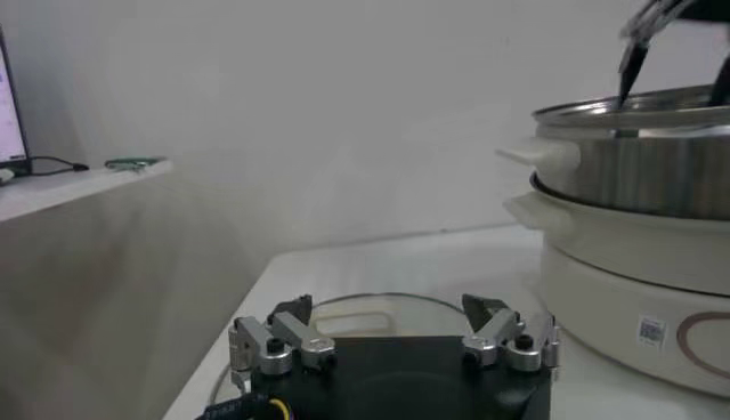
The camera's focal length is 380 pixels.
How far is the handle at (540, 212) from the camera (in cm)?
35.5
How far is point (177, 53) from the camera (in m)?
0.650
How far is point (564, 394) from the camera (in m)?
0.304
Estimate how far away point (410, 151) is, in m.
0.678
